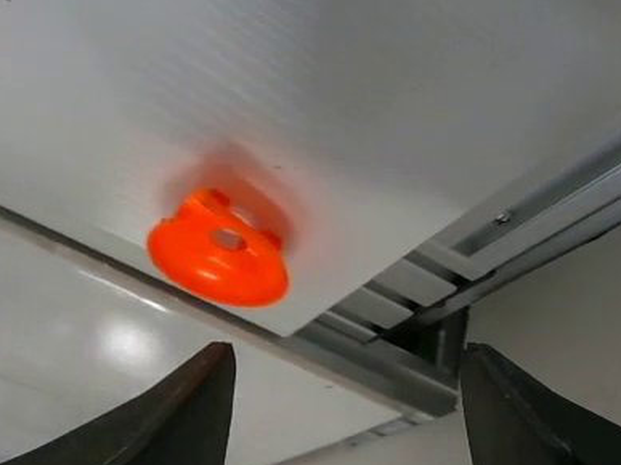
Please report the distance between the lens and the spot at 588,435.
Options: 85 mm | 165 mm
85 mm
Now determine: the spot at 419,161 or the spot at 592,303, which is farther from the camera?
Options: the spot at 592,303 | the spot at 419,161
the spot at 592,303
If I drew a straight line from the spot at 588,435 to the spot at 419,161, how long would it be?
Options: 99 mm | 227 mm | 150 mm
99 mm
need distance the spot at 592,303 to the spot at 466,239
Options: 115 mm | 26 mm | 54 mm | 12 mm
54 mm
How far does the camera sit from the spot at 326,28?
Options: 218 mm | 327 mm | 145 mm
145 mm
